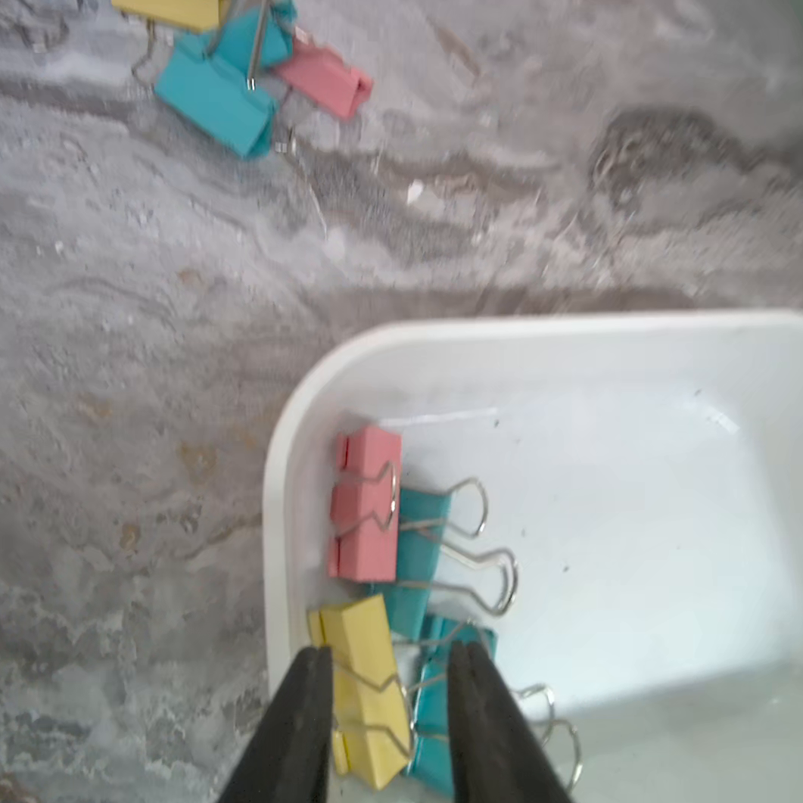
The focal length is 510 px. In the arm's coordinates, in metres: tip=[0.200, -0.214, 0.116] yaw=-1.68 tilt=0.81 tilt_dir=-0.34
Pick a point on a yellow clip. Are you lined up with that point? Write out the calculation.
Yellow clip: pixel (363, 693)
Spot straight below the gripper: (339, 614)
Error right in the image ≈ 0.008 m
Error up in the image ≈ -0.021 m
Image right, in the arm's axes = (cos(yaw), sin(yaw)) = (cos(-1.68), sin(-1.68)) = (-0.109, -0.994)
Image up, in the arm's axes = (-sin(yaw), cos(yaw)) = (0.994, -0.109)
Move = error right × image right + error up × image up = 0.008 × (-0.109, -0.994) + (-0.021) × (0.994, -0.109) = (-0.022, -0.006) m
New position = tip + move = (0.200, -0.214) + (-0.022, -0.006) = (0.178, -0.220) m
Length of the move = √((-0.022)² + (-0.006)²) = 0.023 m
Lined up (within 0.02 m)? 0.023 ≥ 0.02, so no
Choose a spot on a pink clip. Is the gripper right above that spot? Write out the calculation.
Pink clip: pixel (367, 506)
Spot straight below the gripper: (339, 614)
Error right in the image ≈ 0.009 m
Error up in the image ≈ 0.031 m
Image right, in the arm's axes = (cos(yaw), sin(yaw)) = (cos(-1.68), sin(-1.68)) = (-0.109, -0.994)
Image up, in the arm's axes = (-sin(yaw), cos(yaw)) = (0.994, -0.109)
Move = error right × image right + error up × image up = 0.009 × (-0.109, -0.994) + 0.031 × (0.994, -0.109) = (0.030, -0.012) m
New position = tip + move = (0.200, -0.214) + (0.030, -0.012) = (0.230, -0.226) m
Length of the move = √(0.030² + (-0.012)²) = 0.032 m
Lined up (within 0.02 m)? 0.032 ≥ 0.02, so no
